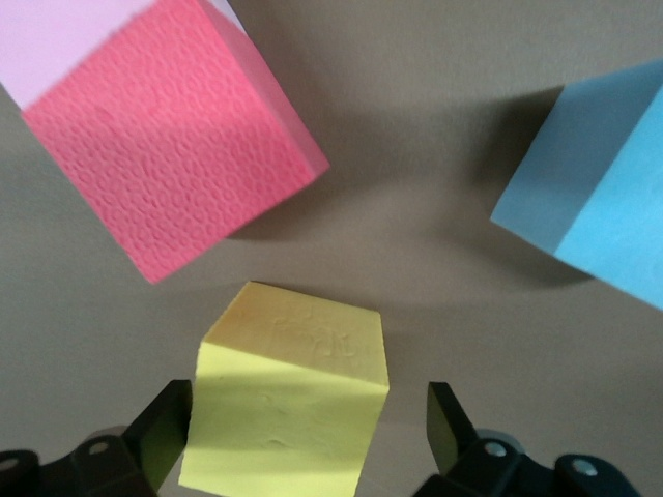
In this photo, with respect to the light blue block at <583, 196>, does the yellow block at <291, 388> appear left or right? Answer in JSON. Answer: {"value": "left"}
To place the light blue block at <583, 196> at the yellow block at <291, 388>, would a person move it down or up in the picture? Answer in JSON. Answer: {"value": "down"}
